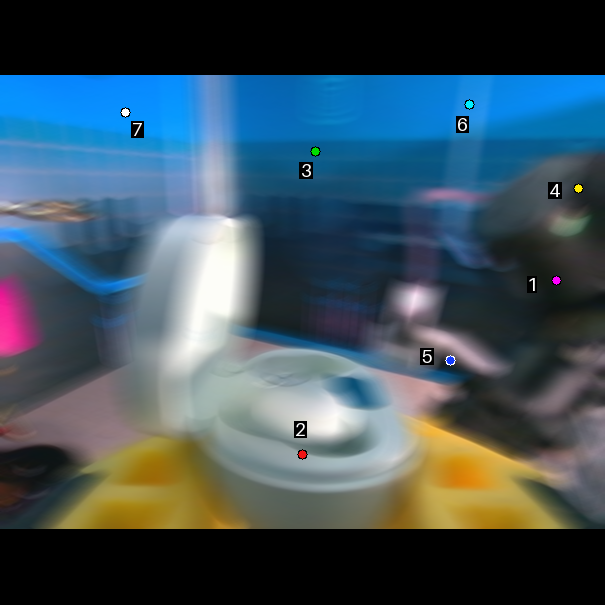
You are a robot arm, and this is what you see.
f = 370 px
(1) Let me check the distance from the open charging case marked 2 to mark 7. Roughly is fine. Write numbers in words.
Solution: twenty-eight inches
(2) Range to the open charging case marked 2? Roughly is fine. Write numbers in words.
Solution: two inches
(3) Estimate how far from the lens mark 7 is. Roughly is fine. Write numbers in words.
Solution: twenty-four inches
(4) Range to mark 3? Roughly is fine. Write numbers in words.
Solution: twenty-eight inches
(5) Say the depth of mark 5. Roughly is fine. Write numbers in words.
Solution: twenty-seven inches
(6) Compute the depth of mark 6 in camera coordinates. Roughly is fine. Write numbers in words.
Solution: twenty-three inches
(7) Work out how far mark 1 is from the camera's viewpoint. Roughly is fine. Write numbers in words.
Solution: eight inches
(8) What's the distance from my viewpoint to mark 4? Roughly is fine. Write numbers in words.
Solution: seven inches
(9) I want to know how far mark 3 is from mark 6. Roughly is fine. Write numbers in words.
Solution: eleven inches
